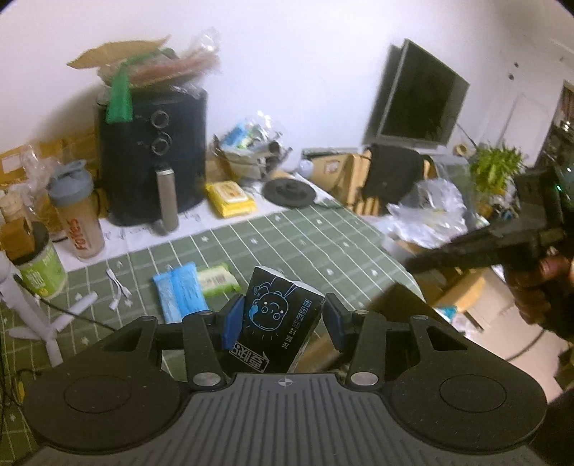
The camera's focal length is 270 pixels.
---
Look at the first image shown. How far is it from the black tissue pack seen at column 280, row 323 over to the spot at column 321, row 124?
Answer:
1.132 m.
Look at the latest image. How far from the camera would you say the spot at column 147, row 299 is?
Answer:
0.410 m.
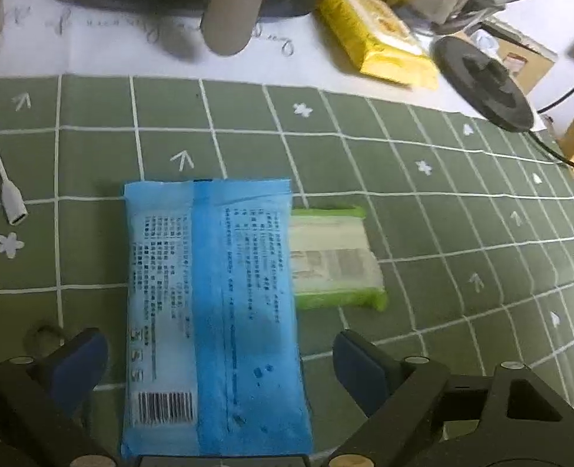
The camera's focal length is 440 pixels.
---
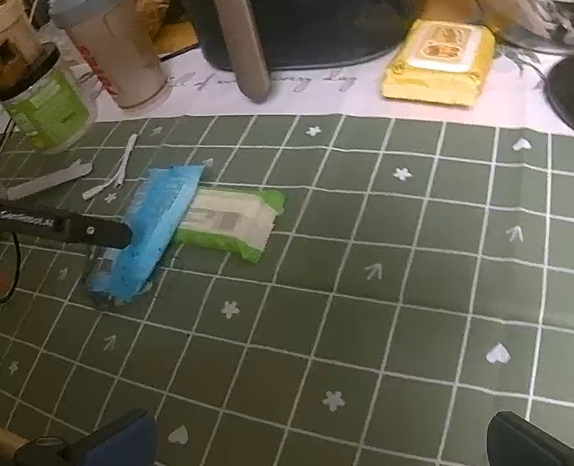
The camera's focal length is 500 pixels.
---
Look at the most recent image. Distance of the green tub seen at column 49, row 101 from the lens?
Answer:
0.553 m.
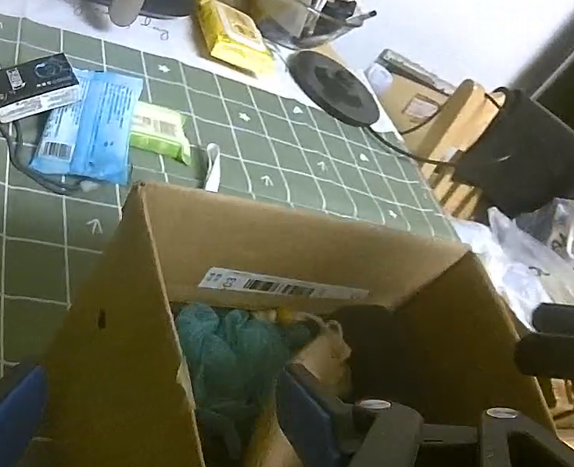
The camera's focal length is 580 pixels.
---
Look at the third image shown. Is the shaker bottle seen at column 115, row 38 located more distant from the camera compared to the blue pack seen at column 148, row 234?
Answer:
Yes.
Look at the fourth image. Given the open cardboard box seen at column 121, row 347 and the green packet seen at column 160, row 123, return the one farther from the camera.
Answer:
The green packet.
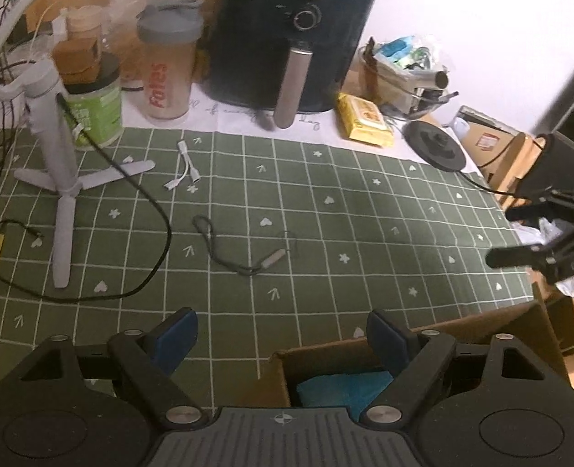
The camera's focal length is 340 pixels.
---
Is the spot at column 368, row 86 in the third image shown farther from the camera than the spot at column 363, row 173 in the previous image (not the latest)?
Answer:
No.
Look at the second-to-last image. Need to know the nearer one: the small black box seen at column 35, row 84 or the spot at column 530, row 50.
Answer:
The small black box seen at column 35, row 84.
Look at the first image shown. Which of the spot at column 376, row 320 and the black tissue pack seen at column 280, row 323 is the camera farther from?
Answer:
The black tissue pack seen at column 280, row 323.
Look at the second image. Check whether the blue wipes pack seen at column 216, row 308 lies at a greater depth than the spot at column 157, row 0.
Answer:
No.
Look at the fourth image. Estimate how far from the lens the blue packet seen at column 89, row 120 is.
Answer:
0.465 m.
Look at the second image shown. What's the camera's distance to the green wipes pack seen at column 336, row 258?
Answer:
0.227 m.
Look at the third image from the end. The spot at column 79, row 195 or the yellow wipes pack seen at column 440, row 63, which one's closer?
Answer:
The yellow wipes pack seen at column 440, row 63.
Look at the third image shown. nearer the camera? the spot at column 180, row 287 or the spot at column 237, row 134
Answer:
The spot at column 180, row 287.
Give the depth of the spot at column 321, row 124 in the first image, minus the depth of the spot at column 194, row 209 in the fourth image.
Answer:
0.831 m.
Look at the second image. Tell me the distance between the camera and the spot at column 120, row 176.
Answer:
0.222 m.
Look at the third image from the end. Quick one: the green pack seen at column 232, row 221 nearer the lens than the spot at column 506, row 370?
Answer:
No.
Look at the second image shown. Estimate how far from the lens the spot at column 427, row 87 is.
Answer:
0.374 m.
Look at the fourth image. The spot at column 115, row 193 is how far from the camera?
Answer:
0.469 m.
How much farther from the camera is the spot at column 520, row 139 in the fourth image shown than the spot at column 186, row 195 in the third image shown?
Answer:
0.485 m.
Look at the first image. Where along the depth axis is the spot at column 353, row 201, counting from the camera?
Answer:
0.802 m.
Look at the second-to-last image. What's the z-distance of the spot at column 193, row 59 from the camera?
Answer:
0.676 m.
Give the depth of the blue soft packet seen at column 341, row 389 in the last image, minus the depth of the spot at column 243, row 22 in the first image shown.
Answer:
-0.444 m.
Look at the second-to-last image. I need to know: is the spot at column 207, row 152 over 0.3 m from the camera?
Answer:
Yes.
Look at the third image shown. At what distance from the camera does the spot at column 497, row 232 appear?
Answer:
0.348 m.
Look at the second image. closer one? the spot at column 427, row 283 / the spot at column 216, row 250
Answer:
The spot at column 216, row 250.
